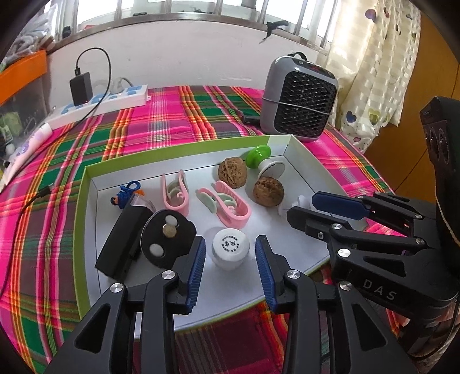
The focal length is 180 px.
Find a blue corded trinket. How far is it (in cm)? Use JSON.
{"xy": [124, 194], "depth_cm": 13.2}
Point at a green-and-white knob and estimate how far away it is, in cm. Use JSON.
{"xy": [260, 158], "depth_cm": 18.3}
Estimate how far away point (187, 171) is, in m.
0.183
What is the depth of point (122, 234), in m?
0.102
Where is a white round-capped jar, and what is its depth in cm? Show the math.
Pixel: (230, 248)
Edge pixels: (211, 249), (249, 249)
Size in the image = 249 - 211 = 38 px
Real size ≈ 2.7 cm
Distance from the camera = focal length * real size / size in the image = 180 * 2.7 / 38 = 12.8 cm
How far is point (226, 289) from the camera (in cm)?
11.8
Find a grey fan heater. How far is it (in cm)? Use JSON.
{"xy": [298, 100], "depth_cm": 20.8}
